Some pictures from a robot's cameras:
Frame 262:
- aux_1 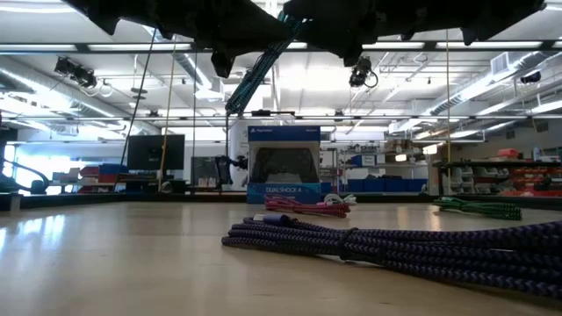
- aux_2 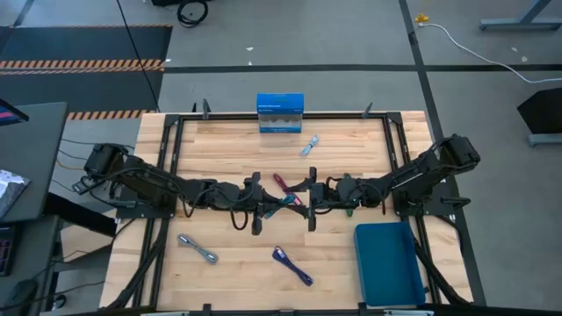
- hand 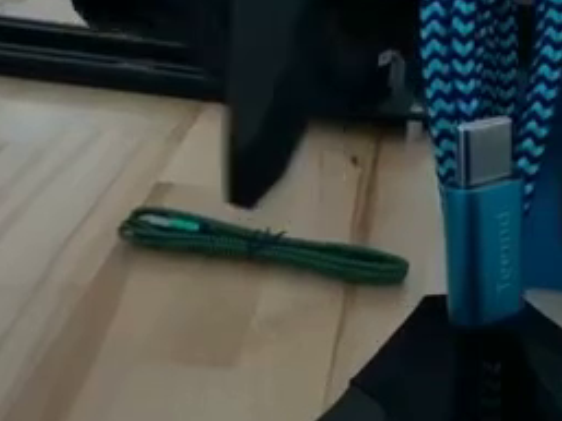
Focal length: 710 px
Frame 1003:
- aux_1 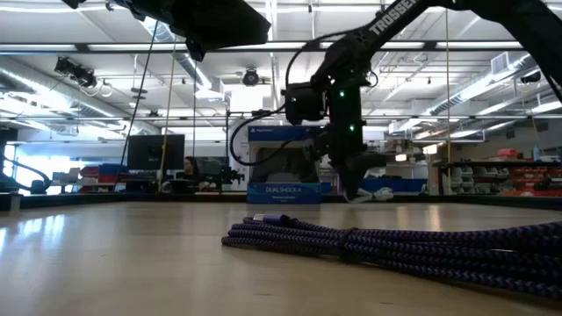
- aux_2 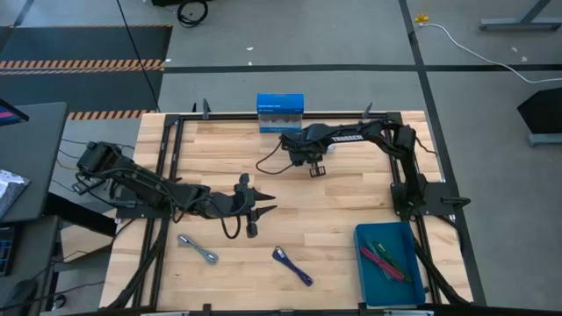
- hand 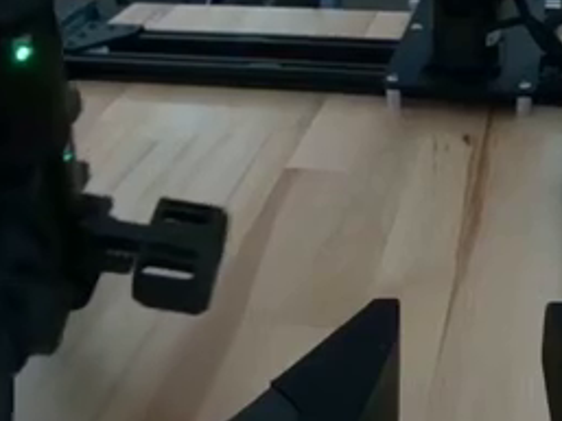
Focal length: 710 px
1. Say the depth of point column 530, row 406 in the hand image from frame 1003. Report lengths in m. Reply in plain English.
0.327 m.
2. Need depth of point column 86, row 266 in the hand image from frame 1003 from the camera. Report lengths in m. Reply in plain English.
Its depth is about 0.314 m.
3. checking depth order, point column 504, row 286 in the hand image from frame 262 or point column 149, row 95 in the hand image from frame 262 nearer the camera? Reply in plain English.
Point column 504, row 286 in the hand image from frame 262 sits closer.
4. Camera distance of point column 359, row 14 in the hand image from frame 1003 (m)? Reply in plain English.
0.736 m from the camera.
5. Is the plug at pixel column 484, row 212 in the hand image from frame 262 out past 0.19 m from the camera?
No
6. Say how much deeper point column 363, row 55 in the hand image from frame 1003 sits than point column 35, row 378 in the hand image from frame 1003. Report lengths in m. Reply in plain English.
Roughly 0.240 m.
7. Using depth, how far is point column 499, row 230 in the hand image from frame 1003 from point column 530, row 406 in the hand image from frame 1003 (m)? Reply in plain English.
About 0.138 m apart.
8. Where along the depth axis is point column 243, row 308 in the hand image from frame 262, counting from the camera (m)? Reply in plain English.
Maybe 0.396 m.
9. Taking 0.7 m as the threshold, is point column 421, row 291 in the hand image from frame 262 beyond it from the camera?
No
